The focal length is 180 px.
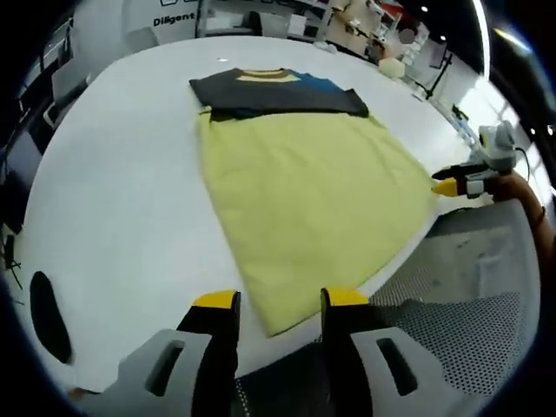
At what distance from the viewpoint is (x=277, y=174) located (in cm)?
18.5

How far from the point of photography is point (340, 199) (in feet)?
0.61

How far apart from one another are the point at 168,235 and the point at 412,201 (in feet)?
0.97

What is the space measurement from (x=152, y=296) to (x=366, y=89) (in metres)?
0.69

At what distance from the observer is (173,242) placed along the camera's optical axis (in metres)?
0.13

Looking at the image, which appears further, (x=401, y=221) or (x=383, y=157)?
(x=383, y=157)

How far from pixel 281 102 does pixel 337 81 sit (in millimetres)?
301

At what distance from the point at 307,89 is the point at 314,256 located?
320mm

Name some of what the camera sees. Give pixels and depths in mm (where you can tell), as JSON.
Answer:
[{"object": "yellow-green cloth", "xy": [308, 195], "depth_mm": 180}, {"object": "white table", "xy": [113, 208]}]

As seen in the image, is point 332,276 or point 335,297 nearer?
point 335,297

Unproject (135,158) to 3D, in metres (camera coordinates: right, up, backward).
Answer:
(-0.169, 0.058, -0.158)

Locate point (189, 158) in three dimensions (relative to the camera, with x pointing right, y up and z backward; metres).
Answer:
(-0.098, 0.053, -0.173)

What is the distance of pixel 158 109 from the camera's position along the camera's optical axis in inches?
8.19

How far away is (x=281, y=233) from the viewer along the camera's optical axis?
15.4 centimetres

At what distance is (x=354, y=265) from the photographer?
0.15m

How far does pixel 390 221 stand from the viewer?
0.620 feet

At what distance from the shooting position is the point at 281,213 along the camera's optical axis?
0.537 ft

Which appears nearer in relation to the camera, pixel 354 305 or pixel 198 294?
pixel 354 305
